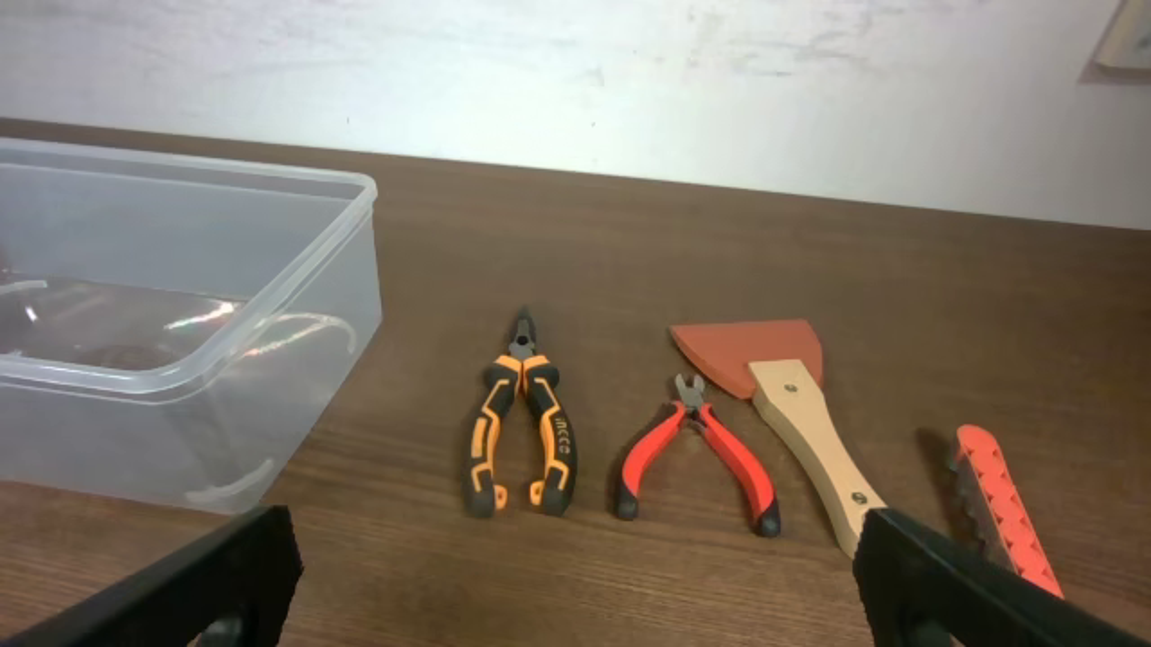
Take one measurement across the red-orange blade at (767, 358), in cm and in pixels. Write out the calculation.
True span ≈ 8.2 cm
Opposite edges: (692, 362), (820, 356)
Span in the image = √((820 − 692)² + (362 − 356)²) = 128 px
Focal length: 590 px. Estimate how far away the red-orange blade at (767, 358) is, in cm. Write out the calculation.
Depth = focal length × true span / span in the image = 590 × 8.2 / 128 = 37.8 cm
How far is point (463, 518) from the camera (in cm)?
27.7
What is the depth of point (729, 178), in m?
0.600
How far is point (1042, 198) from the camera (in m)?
0.556
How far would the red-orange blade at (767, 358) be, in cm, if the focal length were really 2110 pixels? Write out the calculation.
Depth = focal length × true span / span in the image = 2110 × 8.2 / 128 = 135.2 cm
